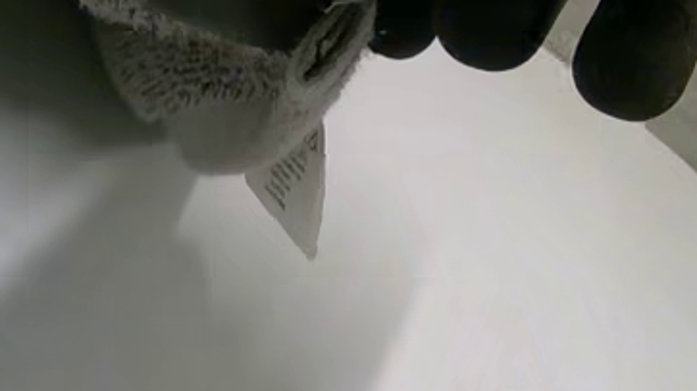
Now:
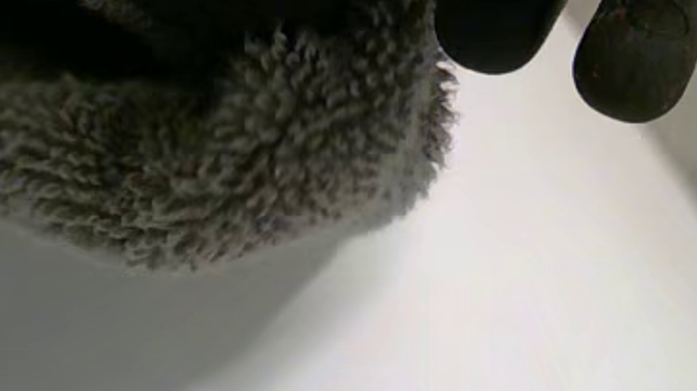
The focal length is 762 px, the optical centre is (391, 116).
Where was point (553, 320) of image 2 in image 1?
[379, 121]
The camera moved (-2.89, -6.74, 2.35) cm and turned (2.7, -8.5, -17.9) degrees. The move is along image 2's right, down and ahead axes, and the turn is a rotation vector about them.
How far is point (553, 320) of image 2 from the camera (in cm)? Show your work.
Match in image 1: (379, 121)
Lens distortion: small
Corrected for the turn = (379, 121) rotated by (-2.7, 8.5, 17.9) degrees = (484, 170)
Shift in y = 170 - 320 = -150 px
Pixels from centre = 170 - 116 = 54 px
Depth = (focal length · move down - pixels from centre · move ahead) / shift = (762 · (-6.74) - 54 · 2.35) / (-150) = (-5135.88 - 126.9) / (-150) = -5262.78 / (-150) = 35.1 cm
